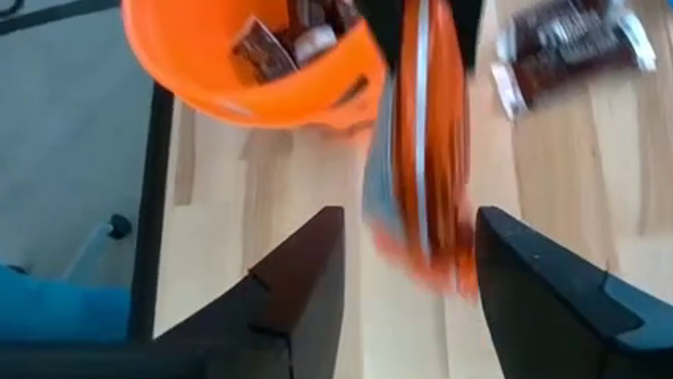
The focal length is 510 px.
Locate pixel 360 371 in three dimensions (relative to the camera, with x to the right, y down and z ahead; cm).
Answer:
(1.3, 9.6, 28.2)

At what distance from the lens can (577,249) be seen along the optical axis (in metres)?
0.25

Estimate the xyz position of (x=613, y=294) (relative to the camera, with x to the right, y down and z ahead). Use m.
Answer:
(0.037, 0.014, 0.067)

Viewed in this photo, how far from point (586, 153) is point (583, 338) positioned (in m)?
0.22

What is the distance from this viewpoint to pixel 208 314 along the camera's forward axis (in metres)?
0.07

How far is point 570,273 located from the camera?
0.07 meters

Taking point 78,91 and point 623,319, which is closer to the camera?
point 623,319

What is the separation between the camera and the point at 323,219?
99 mm

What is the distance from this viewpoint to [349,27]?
0.28 metres

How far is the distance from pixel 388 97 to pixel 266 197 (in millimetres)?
230

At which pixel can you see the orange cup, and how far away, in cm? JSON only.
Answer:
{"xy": [227, 11], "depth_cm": 29.8}

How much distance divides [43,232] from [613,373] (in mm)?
1756

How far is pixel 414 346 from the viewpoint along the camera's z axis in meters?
0.27

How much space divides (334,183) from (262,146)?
59 mm

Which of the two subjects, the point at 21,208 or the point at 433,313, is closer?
the point at 433,313

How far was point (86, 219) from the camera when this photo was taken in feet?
4.96

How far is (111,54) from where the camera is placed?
1.66m

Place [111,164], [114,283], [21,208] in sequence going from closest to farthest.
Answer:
[114,283] < [111,164] < [21,208]
